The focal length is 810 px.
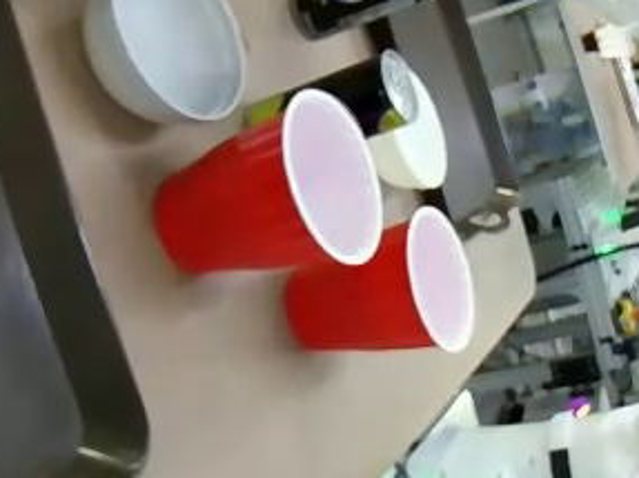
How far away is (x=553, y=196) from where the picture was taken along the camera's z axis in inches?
105.71

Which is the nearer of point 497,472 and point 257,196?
point 257,196

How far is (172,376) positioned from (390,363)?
0.276 m

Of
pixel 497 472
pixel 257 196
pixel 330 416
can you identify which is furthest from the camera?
pixel 497 472

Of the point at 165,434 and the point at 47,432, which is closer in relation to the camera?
the point at 47,432

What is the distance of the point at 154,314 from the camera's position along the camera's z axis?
442 millimetres

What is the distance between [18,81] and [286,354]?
267 millimetres

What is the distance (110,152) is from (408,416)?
372 mm

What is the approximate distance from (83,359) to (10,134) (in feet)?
0.373

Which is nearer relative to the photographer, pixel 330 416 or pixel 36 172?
pixel 36 172

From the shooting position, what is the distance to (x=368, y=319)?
0.522 meters

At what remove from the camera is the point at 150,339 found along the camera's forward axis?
43.2 cm

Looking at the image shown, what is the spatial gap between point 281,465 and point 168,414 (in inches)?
4.37

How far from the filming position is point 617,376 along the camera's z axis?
254.8 cm

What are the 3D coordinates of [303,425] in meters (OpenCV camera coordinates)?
(-0.010, 0.128, 0.544)

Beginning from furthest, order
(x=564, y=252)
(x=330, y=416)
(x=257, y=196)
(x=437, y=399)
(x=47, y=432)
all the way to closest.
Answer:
(x=564, y=252)
(x=437, y=399)
(x=330, y=416)
(x=257, y=196)
(x=47, y=432)

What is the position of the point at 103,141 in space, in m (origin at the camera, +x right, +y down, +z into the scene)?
(-0.120, -0.055, 0.438)

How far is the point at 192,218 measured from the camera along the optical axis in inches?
17.38

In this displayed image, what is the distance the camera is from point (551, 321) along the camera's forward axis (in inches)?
110.90

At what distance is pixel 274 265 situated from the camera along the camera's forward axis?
0.442 metres

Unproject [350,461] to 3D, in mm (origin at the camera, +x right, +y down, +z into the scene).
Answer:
(24, 164, 581)

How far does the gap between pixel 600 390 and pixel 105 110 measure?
2522 mm

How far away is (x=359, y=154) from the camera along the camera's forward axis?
471mm
